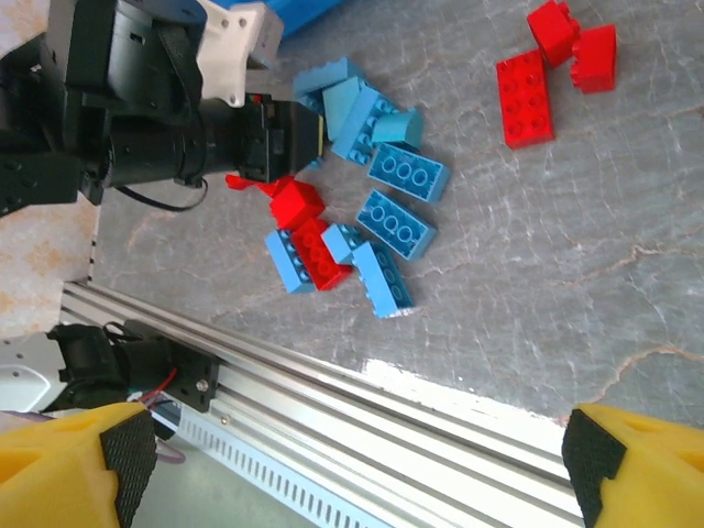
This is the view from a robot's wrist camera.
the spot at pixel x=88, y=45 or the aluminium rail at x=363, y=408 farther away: the aluminium rail at x=363, y=408
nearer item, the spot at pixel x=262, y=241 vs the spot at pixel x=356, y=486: the spot at pixel x=356, y=486
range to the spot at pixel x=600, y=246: 297 mm
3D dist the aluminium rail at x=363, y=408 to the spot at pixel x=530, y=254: 203 mm
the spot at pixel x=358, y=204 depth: 408 mm
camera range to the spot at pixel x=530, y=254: 322 mm
